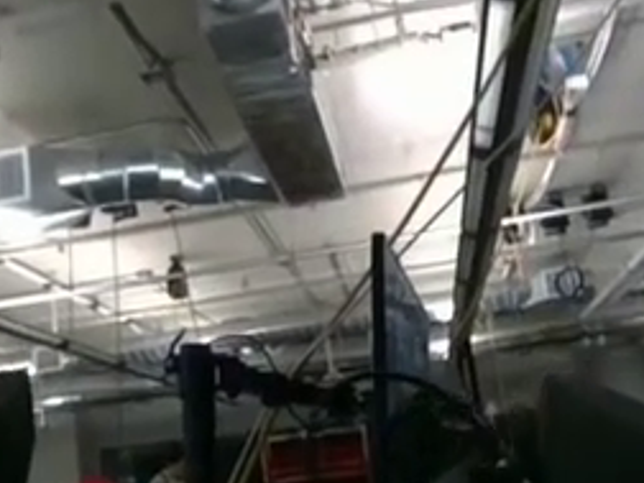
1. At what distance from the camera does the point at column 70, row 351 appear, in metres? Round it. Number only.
4.76
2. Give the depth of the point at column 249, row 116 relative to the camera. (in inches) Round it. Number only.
123
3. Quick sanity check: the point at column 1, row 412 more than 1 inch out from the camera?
Yes
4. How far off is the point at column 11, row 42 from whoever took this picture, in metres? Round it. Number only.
3.07
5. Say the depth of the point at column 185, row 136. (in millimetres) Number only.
3927
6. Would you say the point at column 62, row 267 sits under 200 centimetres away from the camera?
No
